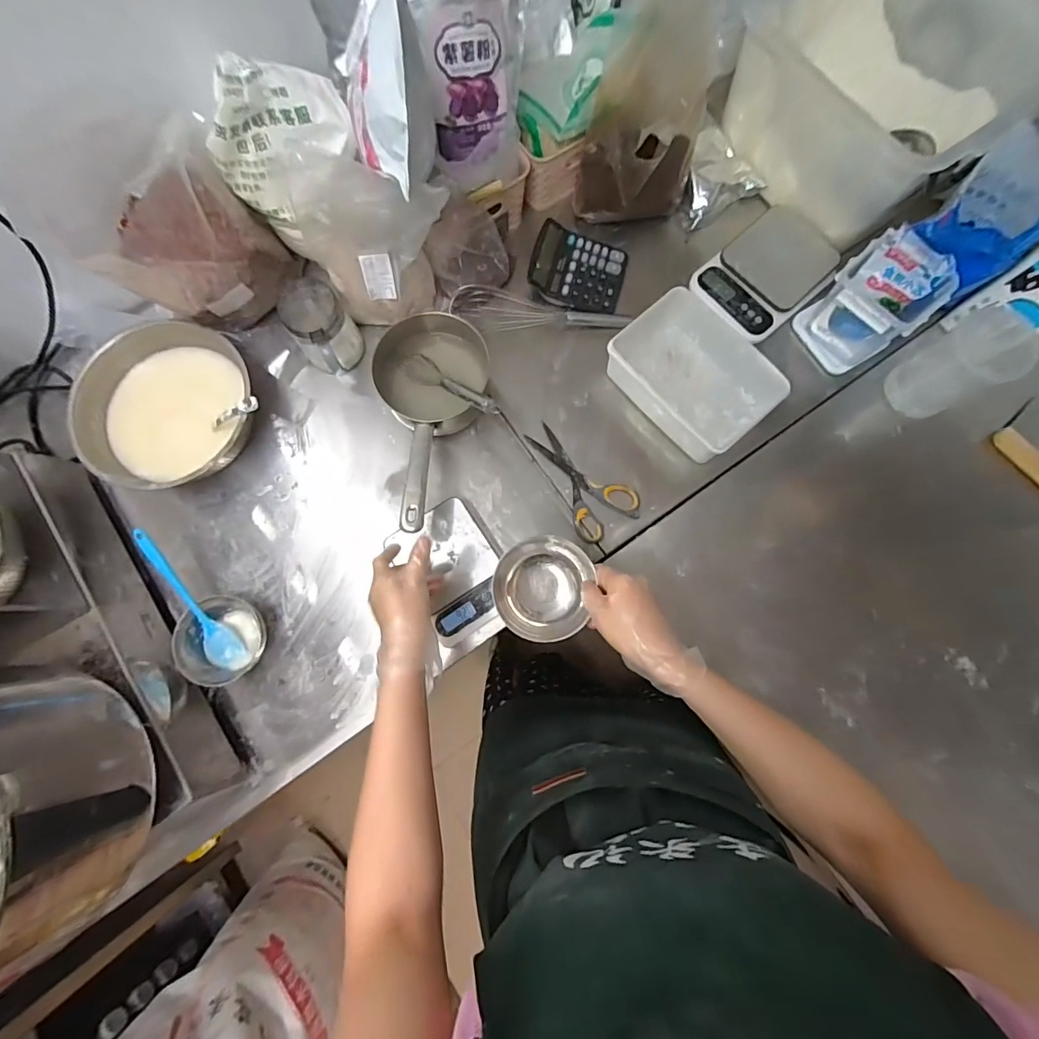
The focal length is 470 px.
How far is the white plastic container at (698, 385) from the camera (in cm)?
67.8
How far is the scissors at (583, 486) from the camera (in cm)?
68.3
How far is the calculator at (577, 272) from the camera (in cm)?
73.1
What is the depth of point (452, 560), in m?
0.631
